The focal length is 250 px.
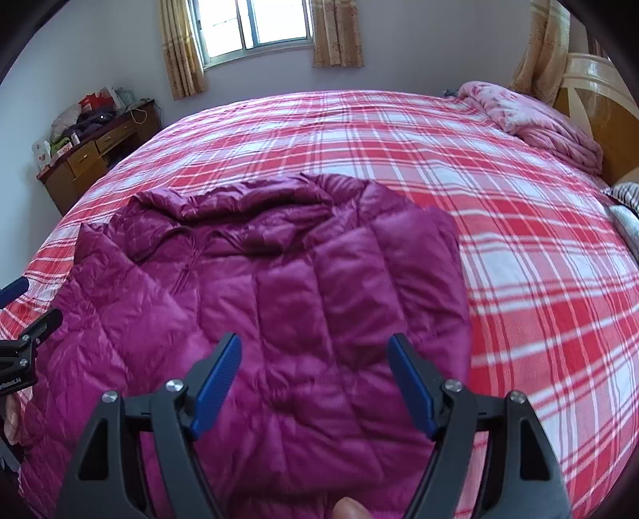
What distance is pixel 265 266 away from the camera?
182mm

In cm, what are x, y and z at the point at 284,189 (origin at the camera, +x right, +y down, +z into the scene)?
(-2.6, -8.1, 22.6)

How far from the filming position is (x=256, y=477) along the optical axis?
9.5cm

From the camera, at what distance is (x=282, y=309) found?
0.152 metres

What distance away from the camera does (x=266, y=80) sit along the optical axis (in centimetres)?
147.7

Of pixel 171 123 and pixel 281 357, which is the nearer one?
pixel 281 357

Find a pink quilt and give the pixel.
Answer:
(535,119)

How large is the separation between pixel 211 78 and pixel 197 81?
0.124 metres

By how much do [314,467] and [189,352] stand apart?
10.2 cm

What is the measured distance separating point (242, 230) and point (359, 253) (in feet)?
0.386

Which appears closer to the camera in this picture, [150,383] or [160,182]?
[150,383]

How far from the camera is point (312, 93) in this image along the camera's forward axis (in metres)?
0.882

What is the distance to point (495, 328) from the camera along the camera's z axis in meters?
0.148

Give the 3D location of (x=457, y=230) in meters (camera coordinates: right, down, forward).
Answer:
(0.153, -0.045, 0.221)

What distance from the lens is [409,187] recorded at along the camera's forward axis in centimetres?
27.6

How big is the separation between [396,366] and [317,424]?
0.185ft

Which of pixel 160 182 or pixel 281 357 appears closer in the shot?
pixel 281 357

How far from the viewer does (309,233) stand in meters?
0.198
